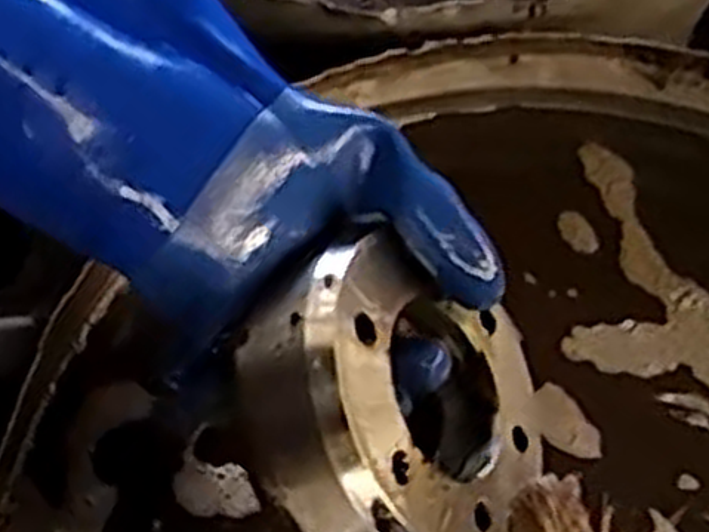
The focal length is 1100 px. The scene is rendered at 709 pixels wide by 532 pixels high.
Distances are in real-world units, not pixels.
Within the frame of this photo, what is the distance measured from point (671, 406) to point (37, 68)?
1.168 ft

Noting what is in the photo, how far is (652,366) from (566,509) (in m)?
0.190

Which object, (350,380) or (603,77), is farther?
(603,77)

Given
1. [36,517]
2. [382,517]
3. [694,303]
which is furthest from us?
[694,303]

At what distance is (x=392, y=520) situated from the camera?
351 mm

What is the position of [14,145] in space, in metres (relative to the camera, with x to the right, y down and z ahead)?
(-0.112, -0.040, 0.359)

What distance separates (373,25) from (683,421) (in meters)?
0.252

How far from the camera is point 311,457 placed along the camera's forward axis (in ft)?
1.174

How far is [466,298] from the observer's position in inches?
15.97

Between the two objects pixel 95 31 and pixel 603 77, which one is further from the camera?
pixel 603 77

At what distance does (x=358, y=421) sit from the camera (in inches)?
13.94

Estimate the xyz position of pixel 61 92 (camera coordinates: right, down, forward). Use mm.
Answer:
(-96, -57, 359)

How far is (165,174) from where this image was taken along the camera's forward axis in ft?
1.245

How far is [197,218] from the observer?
376 mm

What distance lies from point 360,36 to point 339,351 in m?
0.276

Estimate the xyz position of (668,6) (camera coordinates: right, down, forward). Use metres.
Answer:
(0.181, -0.149, 0.704)

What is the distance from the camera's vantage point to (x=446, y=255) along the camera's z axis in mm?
401

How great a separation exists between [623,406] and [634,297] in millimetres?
64

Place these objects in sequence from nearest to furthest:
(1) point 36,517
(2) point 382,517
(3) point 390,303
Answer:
(2) point 382,517 < (3) point 390,303 < (1) point 36,517

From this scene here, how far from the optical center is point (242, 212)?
373mm

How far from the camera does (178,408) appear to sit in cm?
51.2

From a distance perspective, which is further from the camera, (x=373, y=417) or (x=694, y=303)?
(x=694, y=303)

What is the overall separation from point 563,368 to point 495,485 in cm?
17.4
